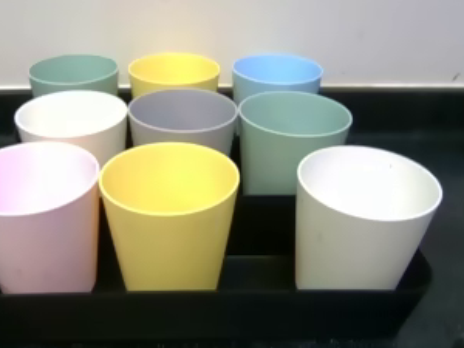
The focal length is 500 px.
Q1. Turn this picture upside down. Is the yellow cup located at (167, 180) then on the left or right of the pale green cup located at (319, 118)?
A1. right

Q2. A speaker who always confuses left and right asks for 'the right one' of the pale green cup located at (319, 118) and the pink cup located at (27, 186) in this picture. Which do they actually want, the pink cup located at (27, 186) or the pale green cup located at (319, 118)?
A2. the pink cup

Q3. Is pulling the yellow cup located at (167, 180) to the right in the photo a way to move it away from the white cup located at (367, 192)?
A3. no

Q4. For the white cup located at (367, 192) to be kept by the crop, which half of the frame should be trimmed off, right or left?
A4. left

